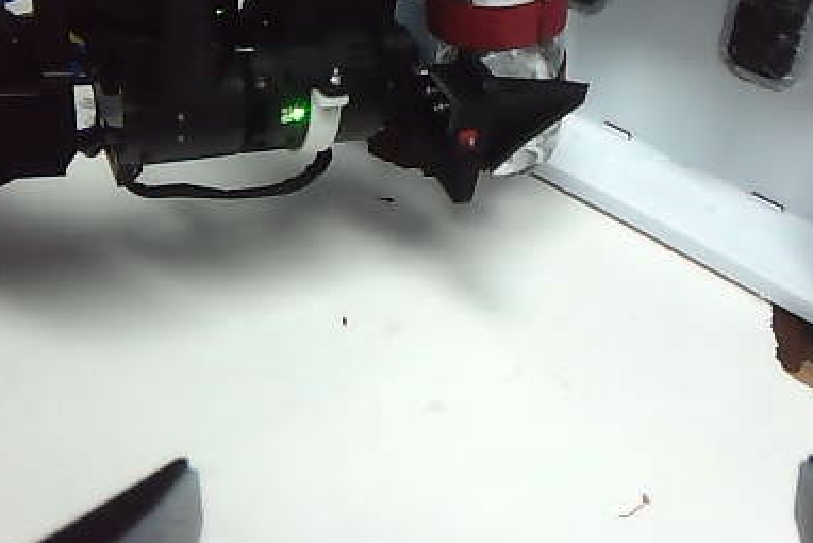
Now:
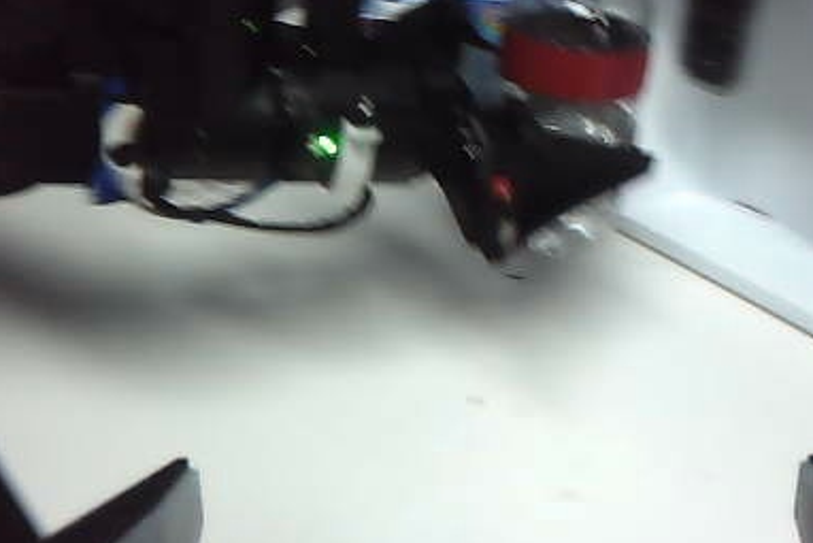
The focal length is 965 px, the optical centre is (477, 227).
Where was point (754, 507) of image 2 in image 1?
[614, 407]
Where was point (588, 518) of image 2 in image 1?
[458, 422]
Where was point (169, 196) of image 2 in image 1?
moved
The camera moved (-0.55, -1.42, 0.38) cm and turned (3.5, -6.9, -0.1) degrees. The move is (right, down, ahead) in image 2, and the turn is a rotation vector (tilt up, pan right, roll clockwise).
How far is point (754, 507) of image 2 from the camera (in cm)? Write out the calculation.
In image 1: (614, 407)
Lens distortion: small
With the camera's turn undone = (614, 407) rotated by (-3.5, 6.9, 0.1) degrees = (738, 475)
Shift in y = 475 - 507 = -32 px
Pixels from centre = 475 - 227 = 248 px
Depth = (focal length · move down - pixels from centre · move ahead) / shift = (965 · (-1.42) - 248 · 0.38) / (-32) = (-1370.3 - 94.24) / (-32) = -1464.54 / (-32) = 45.8 cm
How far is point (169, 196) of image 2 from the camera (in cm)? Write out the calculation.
In image 1: it moved, so can't triangulate
Estimated depth ≈ 37.2 cm
